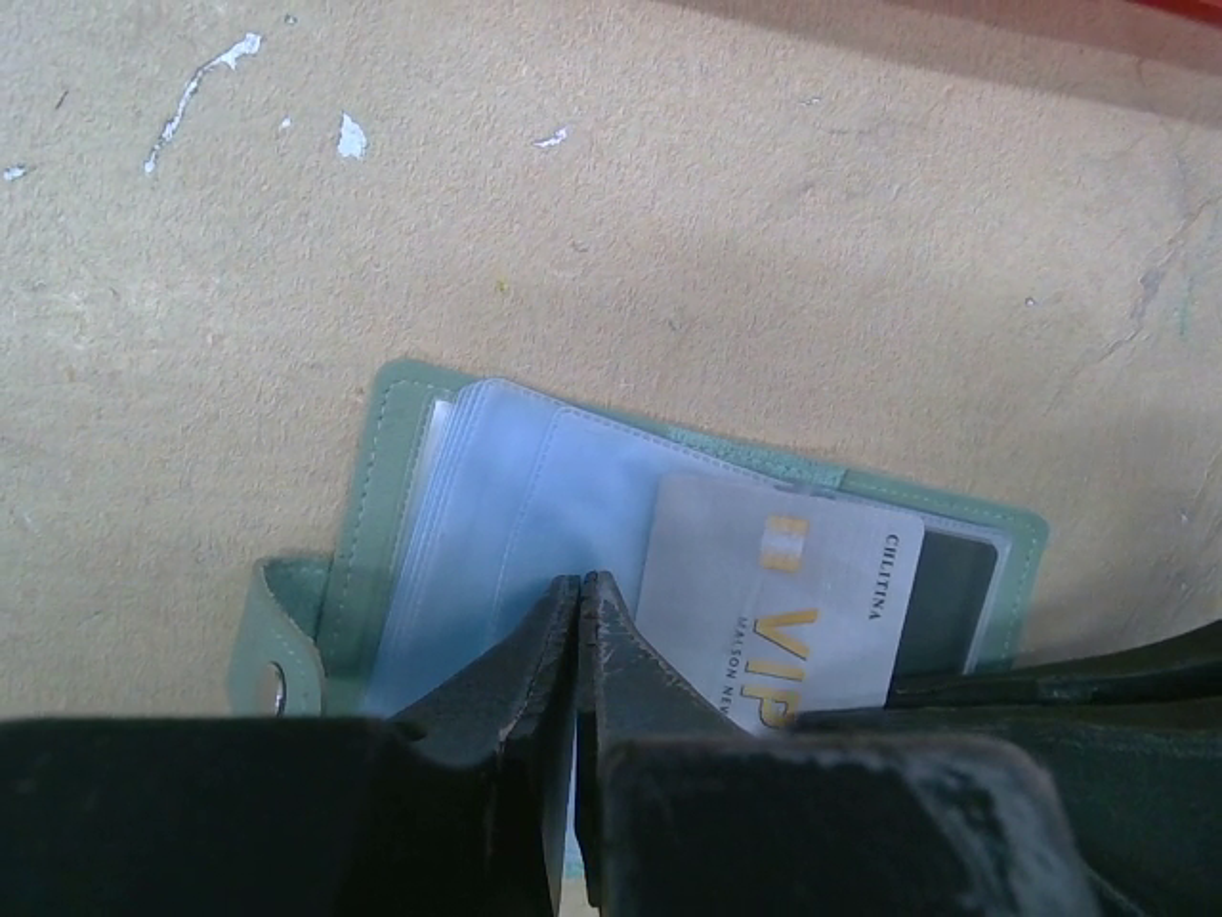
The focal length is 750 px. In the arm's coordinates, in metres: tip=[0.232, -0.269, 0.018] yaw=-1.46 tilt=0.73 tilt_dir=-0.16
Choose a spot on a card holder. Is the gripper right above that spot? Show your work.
Card holder: at (316, 612)
Where the gripper would land: (572, 578)
Gap right in the image ~ -0.051 m
Gap up in the image ~ -0.002 m
Image right, in the arm's axes = (cos(yaw), sin(yaw)) = (cos(-1.46), sin(-1.46)) = (0.111, -0.994)
Image up, in the arm's axes = (-sin(yaw), cos(yaw)) = (0.994, 0.111)
Move = gap right * image right + gap up * image up = -0.051 * (0.111, -0.994) + (-0.002) * (0.994, 0.111) = (-0.008, 0.050) m
Target = tip + move = (0.232, -0.269) + (-0.008, 0.050) = (0.224, -0.219) m
Length of the move = sqrt((-0.008)**2 + 0.050**2) = 0.051 m
Lined up (within 0.02 m)? 0.051 >= 0.02, so no
